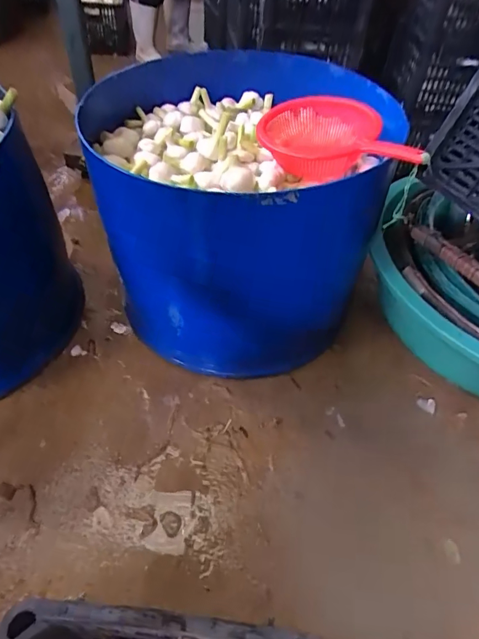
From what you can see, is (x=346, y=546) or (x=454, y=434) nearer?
(x=346, y=546)

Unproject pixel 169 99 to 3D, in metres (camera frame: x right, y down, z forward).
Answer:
(-0.173, -0.547, 1.064)

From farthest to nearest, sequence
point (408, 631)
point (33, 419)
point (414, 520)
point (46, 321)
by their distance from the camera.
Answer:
point (46, 321)
point (33, 419)
point (414, 520)
point (408, 631)

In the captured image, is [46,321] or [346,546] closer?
[346,546]

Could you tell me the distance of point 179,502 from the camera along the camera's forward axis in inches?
30.09

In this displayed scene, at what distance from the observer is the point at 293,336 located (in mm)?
902

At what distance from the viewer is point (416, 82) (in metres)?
1.191

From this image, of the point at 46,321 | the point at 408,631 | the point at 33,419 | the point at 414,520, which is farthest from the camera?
the point at 46,321

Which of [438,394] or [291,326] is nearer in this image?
[291,326]

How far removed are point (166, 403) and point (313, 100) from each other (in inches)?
27.68

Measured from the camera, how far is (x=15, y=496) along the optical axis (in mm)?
785

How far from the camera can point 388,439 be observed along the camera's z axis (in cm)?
88.9

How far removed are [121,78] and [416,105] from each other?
0.862m

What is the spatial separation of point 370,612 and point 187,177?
0.813 metres

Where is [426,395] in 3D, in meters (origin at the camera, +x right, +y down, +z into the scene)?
(0.413, 0.167, 0.946)

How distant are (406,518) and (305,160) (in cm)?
67.3

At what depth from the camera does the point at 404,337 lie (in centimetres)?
97.3

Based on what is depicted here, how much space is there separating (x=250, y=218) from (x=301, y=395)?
44.1 centimetres

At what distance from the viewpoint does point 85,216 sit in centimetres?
162.0

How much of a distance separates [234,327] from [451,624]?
1.977 ft

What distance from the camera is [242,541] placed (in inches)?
29.08

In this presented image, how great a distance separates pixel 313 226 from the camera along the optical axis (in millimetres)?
690

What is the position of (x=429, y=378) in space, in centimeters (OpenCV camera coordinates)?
(42.7, 13.2, 96.6)
